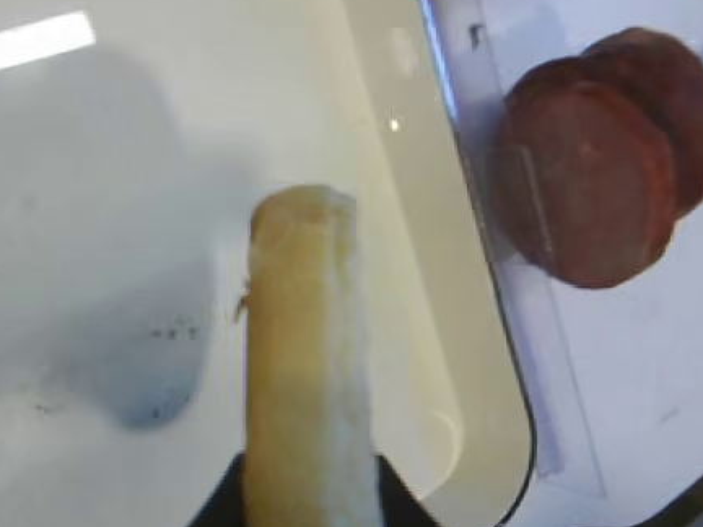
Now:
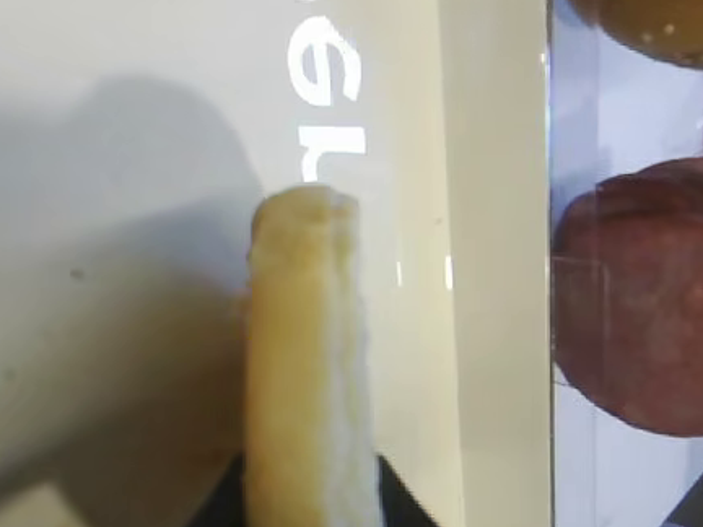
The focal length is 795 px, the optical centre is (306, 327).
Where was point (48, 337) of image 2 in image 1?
[10, 246]
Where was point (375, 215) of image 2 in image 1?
[289, 138]
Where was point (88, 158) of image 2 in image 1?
[18, 125]
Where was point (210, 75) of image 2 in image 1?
[107, 55]
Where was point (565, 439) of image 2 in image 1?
[521, 308]
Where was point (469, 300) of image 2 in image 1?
[408, 199]
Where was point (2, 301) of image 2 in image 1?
out of view
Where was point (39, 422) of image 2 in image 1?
[14, 302]
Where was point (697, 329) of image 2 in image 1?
[596, 184]
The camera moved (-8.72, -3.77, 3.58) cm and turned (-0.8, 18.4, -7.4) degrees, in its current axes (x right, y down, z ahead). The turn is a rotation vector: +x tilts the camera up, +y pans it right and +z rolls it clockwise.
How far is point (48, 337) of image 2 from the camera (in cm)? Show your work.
In image 1: (10, 246)
Lens distortion: small
Without the rotation = (10, 246) rotated by (0.8, -18.4, 7.4) degrees = (-316, 154)
Parallax in x = -316 − 48 = -364 px
Pixels from centre = -316 − 306 = -622 px
Depth = (focal length × move right − pixels from centre × move ahead) ÷ parallax = (795 × (-8.72) − (-622) × 3.58) ÷ (-364) = (-6932.4 − (-2226.76)) ÷ (-364) = -4705.64 ÷ (-364) = 12.9 cm
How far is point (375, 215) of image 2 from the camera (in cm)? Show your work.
In image 1: (289, 138)
Lens distortion: small
Without the rotation = (289, 138) rotated by (0.8, -18.4, 7.4) degrees = (50, 97)
Parallax in x = 50 − 375 = -325 px
Pixels from centre = 50 − 306 = -256 px
Depth = (focal length × move right − pixels from centre × move ahead) ÷ parallax = (795 × (-8.72) − (-256) × 3.58) ÷ (-325) = (-6932.4 − (-916.48)) ÷ (-325) = -6015.92 ÷ (-325) = 18.5 cm
